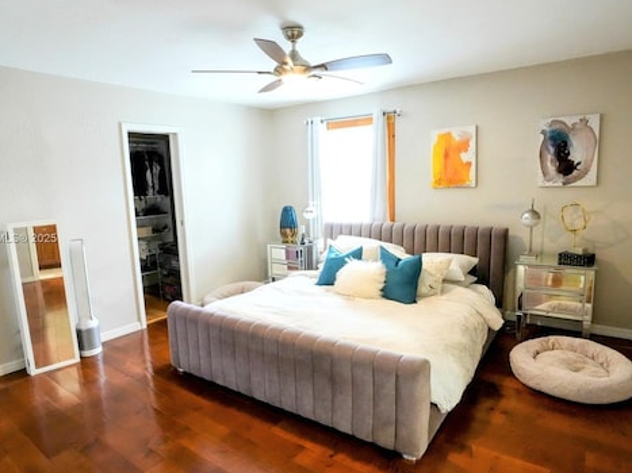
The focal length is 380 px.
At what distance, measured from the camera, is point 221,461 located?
2082 millimetres

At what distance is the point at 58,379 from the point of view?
3068mm

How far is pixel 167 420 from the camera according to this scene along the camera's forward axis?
2.46 m

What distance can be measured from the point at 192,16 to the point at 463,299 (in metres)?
2.76

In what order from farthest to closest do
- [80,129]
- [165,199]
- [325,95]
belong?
1. [165,199]
2. [325,95]
3. [80,129]

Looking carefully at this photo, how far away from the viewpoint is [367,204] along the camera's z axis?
458cm

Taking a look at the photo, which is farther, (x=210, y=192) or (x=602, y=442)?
(x=210, y=192)

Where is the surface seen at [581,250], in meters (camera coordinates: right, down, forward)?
(2.35, 0.13, 3.34)

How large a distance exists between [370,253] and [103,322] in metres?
2.75

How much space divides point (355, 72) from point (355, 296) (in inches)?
81.4

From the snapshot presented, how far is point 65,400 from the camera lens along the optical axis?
274 centimetres

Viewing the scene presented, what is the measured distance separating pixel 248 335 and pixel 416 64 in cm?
269

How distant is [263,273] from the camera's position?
5.44 m

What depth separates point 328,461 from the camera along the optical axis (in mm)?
2055

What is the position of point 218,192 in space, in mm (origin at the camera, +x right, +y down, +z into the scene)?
(-1210, -545, 4714)

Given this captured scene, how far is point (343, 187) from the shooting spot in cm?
471

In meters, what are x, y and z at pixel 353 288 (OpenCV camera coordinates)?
(0.32, 0.44, 3.19)

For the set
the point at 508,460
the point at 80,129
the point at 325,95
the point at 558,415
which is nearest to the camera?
the point at 508,460

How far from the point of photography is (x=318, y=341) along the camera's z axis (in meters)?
2.24

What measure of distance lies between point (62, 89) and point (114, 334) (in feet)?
7.73

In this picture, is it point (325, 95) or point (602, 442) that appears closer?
point (602, 442)

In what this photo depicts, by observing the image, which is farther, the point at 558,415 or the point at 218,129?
the point at 218,129

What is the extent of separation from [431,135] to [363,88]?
91cm
